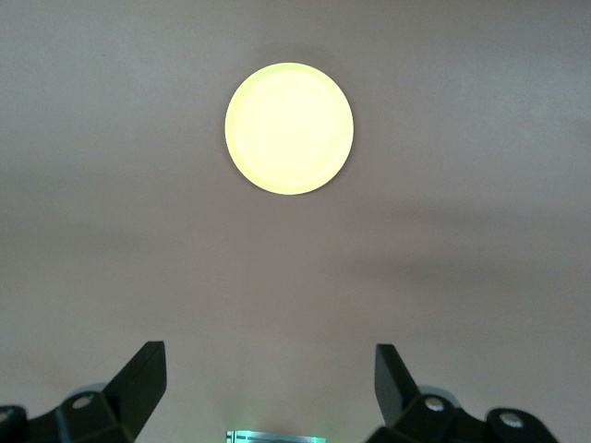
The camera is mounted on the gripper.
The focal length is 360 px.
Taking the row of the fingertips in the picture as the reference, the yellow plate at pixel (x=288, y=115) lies above it.
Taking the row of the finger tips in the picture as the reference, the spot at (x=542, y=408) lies below it.
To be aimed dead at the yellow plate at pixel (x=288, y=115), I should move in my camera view up.
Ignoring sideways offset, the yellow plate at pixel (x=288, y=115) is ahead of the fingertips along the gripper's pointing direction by 0.377 m.
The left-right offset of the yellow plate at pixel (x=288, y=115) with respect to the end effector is 0.001 m right.
